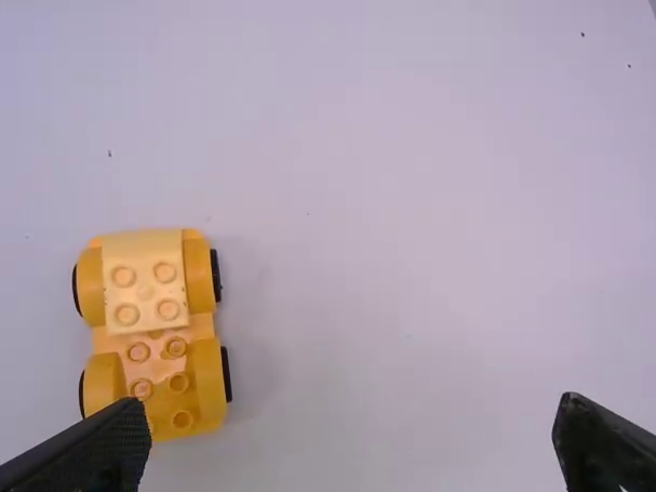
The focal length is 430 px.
How far is the paler studded block @ (145,280) from where the picture was taken? Answer in centimeters. No need to be exact.

18

For the next grasp on the paler studded block @ (145,280), shift left or shift right?

left

